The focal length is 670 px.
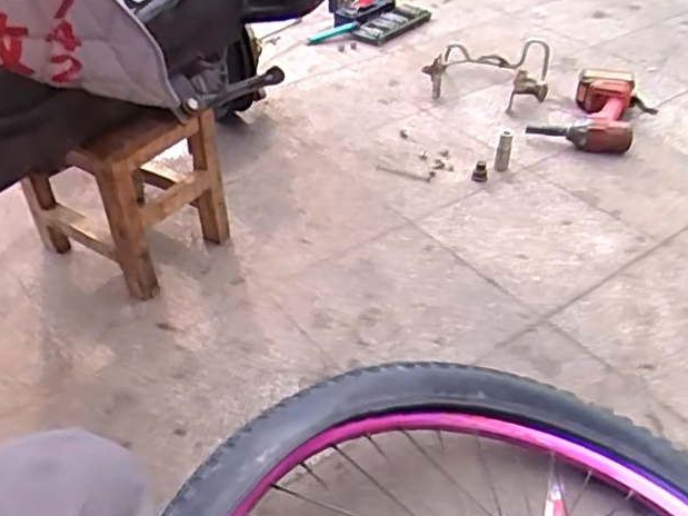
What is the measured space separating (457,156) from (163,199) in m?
0.62

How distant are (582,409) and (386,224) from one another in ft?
1.67

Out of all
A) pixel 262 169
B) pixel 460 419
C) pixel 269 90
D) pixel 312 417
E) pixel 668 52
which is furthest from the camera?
pixel 668 52

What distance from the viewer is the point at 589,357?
941 millimetres

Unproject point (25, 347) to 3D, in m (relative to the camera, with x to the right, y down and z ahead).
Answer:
(-0.461, 0.129, 0.964)

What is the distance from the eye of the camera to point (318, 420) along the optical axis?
0.65 metres

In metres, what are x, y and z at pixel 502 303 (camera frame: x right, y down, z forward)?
(0.245, 0.069, 1.023)

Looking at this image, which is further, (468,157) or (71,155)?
(468,157)

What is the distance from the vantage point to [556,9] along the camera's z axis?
206.7 cm

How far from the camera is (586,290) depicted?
40.69 inches

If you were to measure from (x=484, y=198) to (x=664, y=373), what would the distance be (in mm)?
464

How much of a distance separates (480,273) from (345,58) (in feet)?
2.97

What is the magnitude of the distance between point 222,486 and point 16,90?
1.513 ft

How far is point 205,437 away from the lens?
2.766 ft

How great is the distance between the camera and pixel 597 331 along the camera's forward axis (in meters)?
0.97

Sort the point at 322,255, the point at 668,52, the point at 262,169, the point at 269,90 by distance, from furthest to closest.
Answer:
1. the point at 668,52
2. the point at 269,90
3. the point at 262,169
4. the point at 322,255

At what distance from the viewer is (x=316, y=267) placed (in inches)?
42.62

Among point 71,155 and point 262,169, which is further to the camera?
point 262,169

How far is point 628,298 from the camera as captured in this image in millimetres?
1016

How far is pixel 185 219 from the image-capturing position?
1188 millimetres

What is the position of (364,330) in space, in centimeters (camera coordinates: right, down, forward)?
(3.0, 10.7, 98.0)

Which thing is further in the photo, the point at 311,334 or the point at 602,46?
the point at 602,46

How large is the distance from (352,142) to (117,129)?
63.4cm
